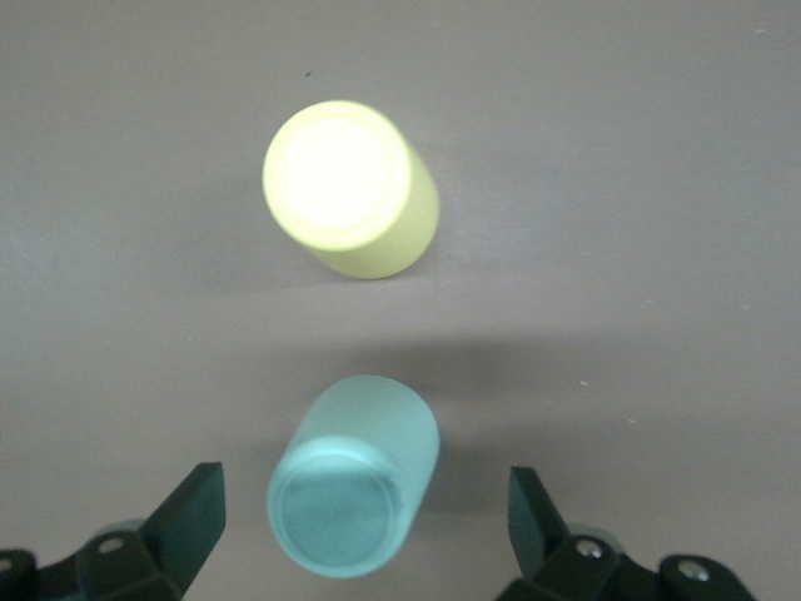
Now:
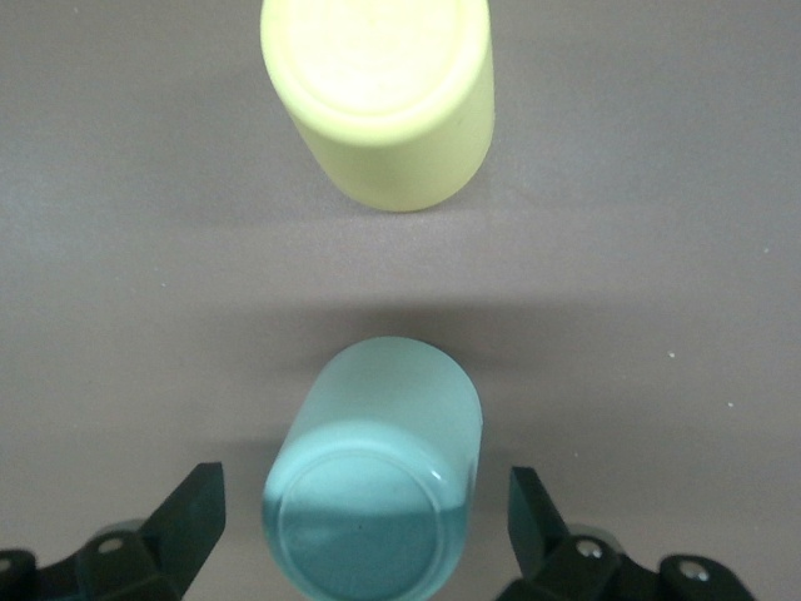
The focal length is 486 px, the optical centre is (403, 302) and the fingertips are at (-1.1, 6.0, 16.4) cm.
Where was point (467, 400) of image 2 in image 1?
[422, 420]
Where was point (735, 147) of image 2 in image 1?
[619, 225]
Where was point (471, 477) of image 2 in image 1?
[425, 478]
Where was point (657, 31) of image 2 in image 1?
[554, 142]
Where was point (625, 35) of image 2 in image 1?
[530, 145]
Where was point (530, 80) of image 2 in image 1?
[463, 179]
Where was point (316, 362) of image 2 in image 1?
[309, 396]
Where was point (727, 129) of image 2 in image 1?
[612, 212]
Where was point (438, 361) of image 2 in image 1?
[401, 391]
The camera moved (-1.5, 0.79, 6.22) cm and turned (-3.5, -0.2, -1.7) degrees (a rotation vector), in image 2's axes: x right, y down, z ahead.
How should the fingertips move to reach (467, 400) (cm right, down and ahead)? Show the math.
Same point in image 1: (422, 420)
Lens distortion: small
With the camera's turn undone = (422, 420) rotated by (3.5, 0.2, 1.7) degrees = (420, 390)
Shift in x = 420 - 467 = -47 px
Pixels from centre = 420 - 403 = 17 px
Depth = (focal length * move right - pixels from centre * move ahead) / shift = (486 * (-1.5) - 17 * 6.22) / (-47) = (-729 - 105.74) / (-47) = -834.74 / (-47) = 17.8 cm
Right of the camera = (x - centre x) * depth / focal length = (467 - 403) * 17.8 / 486 = 2.3 cm
Down from the camera = (y - centre y) * depth / focal length = (400 - 302) * 17.8 / 486 = 3.6 cm
Offset = (right, down, depth) - fingertips = (2.3, 3.6, 17.8) - (-1.1, 6.0, 16.4) = (3.4, -2.4, 1.4) cm
Between the fingers? no
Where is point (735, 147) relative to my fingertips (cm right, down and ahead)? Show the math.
Same point in image 1: (619, 225)
Lens distortion: small
With the camera's turn undone = (619, 225) rotated by (3.5, 0.2, 1.7) degrees = (626, 201)
Shift in x = 626 - 735 = -109 px
Pixels from centre = 626 - 403 = 223 px
Depth = (focal length * move right - pixels from centre * move ahead) / shift = (486 * (-1.5) - 223 * 6.22) / (-109) = (-729 - 1387.06) / (-109) = -2116.06 / (-109) = 19.4 cm
Right of the camera: about 13.4 cm
Down from the camera: about -6.3 cm
Offset = (right, down, depth) - fingertips = (13.4, -6.3, 19.4) - (-1.1, 6.0, 16.4) = (14.5, -12.3, 3.0) cm
Between the fingers? no
